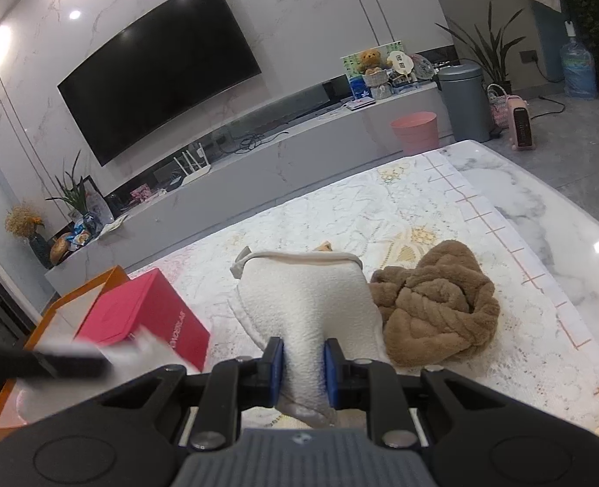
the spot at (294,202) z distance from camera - 65.0 centimetres
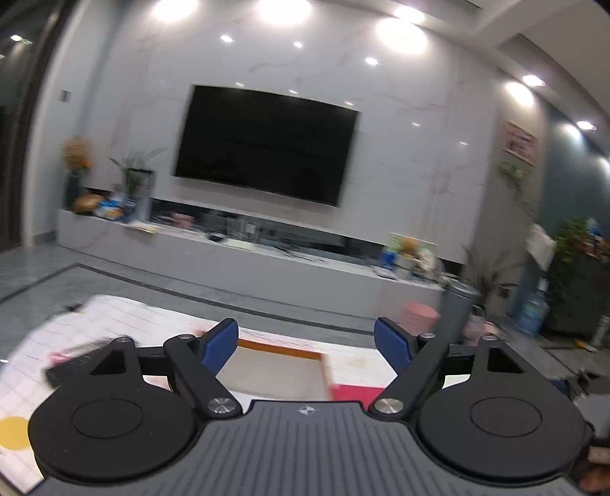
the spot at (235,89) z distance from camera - 165.2 centimetres
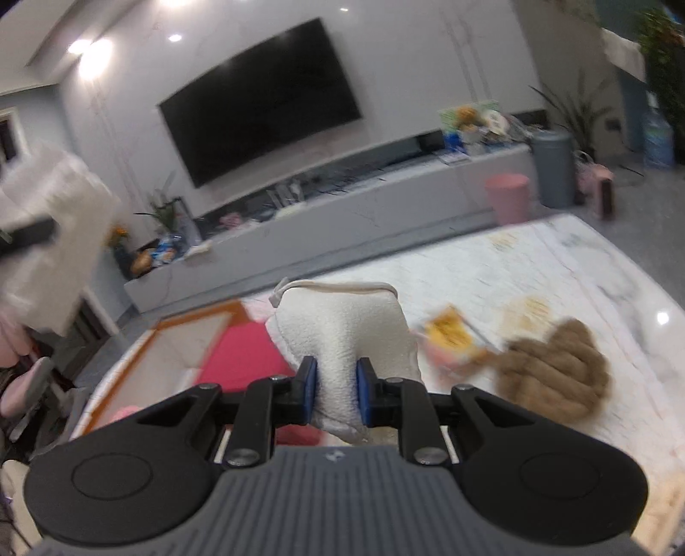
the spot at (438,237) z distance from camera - 159.9 centimetres
